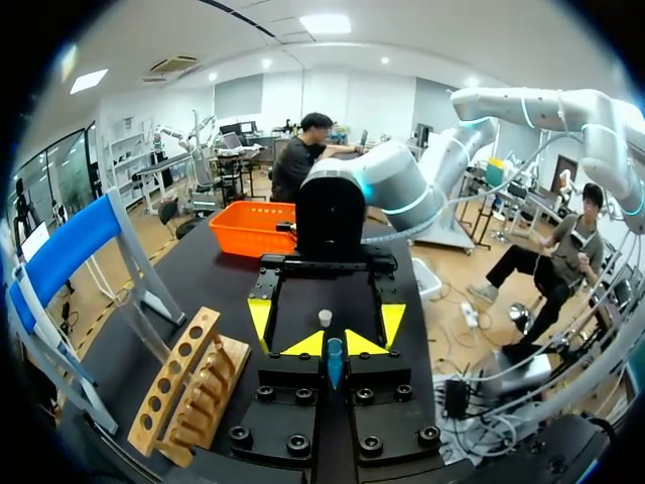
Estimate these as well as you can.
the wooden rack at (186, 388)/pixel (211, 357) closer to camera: the wooden rack at (186, 388)
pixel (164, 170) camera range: 11.4ft
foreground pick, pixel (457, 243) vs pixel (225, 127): pixel (457, 243)
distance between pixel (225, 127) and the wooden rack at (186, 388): 19.6ft
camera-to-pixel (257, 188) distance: 10.6ft
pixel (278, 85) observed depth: 12.9ft
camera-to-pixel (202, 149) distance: 7.3ft
